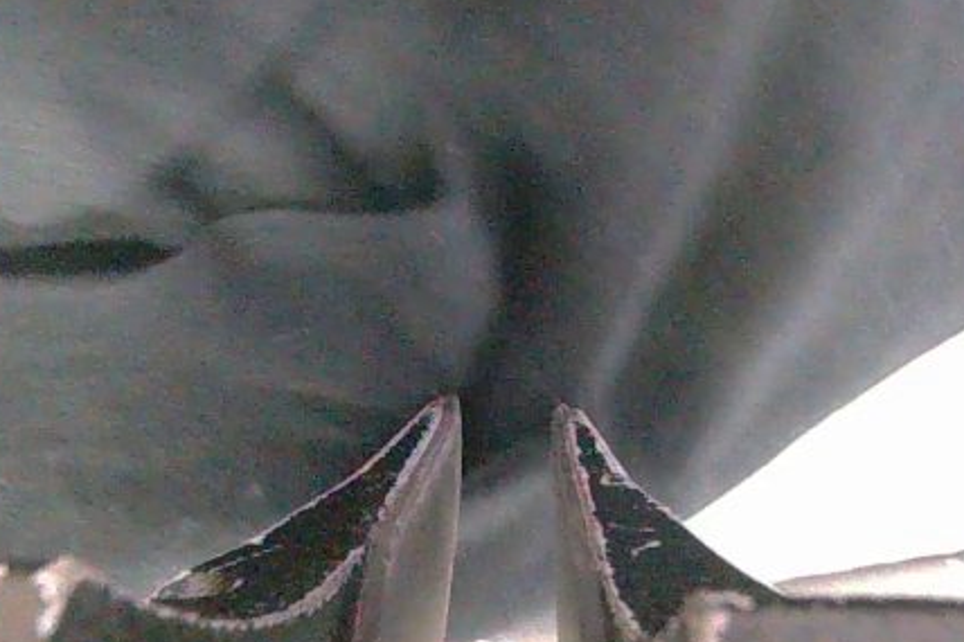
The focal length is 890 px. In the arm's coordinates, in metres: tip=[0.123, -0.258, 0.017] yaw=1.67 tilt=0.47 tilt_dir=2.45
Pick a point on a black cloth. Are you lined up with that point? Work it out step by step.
Black cloth: at (269, 111)
Going straight down, the gripper lands at: (490, 395)
Error right in the image ≈ -0.030 m
Error up in the image ≈ 0.053 m
Image right, in the arm's axes = (cos(yaw), sin(yaw)) = (cos(1.67), sin(1.67)) = (-0.099, 0.995)
Image up, in the arm's axes = (-sin(yaw), cos(yaw)) = (-0.995, -0.099)
Move = error right · image right + error up · image up = -0.030 · (-0.099, 0.995) + 0.053 · (-0.995, -0.099) = (-0.050, -0.035) m
Goal = tip + move = (0.123, -0.258) + (-0.050, -0.035) = (0.073, -0.293) m
Length of the move = √((-0.050)² + (-0.035)²) = 0.061 m
Lined up (within 0.02 m)? 0.061 ≥ 0.02, so no
